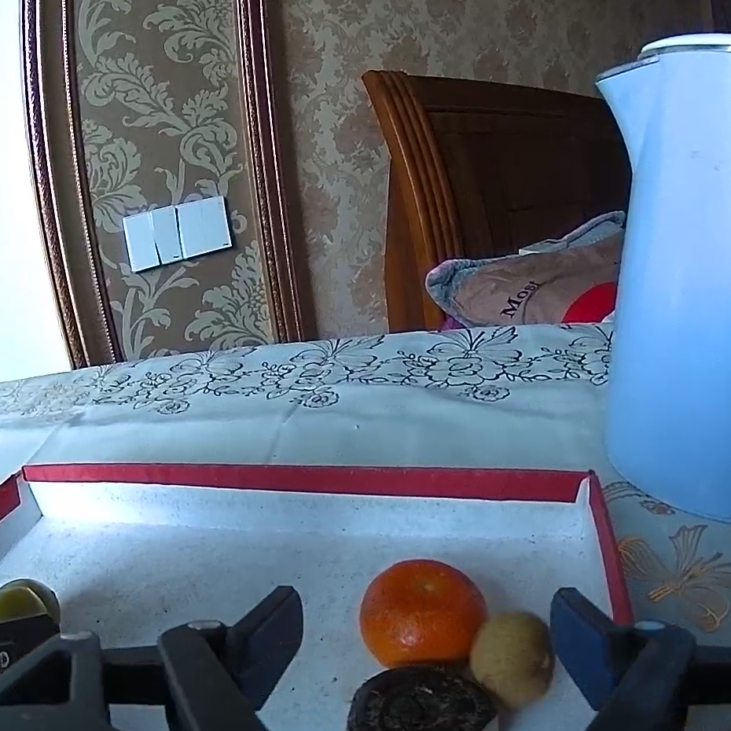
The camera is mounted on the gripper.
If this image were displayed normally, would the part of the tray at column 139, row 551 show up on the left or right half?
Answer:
Left
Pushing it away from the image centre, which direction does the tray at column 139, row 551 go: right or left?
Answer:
Left
